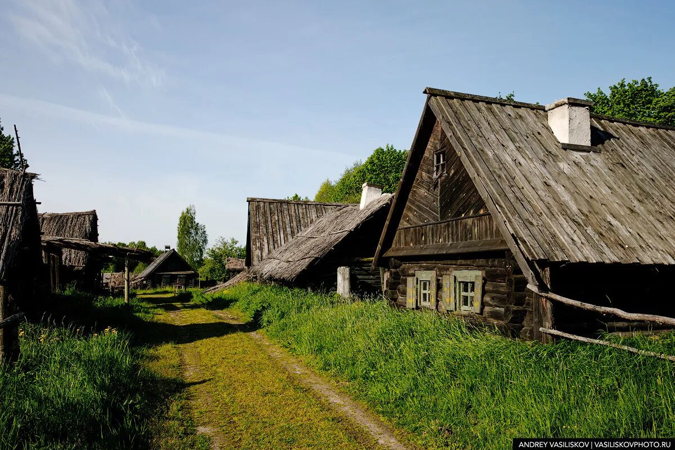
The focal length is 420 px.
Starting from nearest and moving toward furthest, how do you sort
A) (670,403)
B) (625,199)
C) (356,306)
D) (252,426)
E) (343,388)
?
(670,403), (252,426), (343,388), (625,199), (356,306)

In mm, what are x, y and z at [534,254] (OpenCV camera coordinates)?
(2984, 445, 6411)

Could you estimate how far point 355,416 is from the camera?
5752 mm

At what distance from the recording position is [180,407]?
612 cm

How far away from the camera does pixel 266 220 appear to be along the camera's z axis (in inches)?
1001

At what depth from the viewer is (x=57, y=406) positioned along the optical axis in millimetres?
4778

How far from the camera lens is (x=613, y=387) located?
4692mm

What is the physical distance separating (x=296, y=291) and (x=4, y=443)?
11037mm

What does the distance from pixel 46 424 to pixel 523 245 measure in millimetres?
6608

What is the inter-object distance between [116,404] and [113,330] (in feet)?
13.3

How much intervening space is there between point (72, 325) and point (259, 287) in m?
10.4

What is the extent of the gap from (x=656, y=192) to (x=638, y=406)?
21.9 feet

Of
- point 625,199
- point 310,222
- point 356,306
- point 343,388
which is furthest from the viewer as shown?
point 310,222

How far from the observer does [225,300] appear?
2150 centimetres

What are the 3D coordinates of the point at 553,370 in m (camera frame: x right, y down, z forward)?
(2.63, 1.77, 5.15)

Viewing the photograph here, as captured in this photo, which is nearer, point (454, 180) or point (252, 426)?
point (252, 426)

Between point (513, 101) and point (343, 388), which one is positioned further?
point (513, 101)

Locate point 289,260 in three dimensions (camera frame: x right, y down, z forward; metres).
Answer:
(-1.88, 1.40, 16.61)

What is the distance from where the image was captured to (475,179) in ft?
26.7

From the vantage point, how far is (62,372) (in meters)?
5.95

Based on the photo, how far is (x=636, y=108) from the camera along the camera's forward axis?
87.1ft

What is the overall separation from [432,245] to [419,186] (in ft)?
5.91

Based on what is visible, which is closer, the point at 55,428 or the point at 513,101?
the point at 55,428
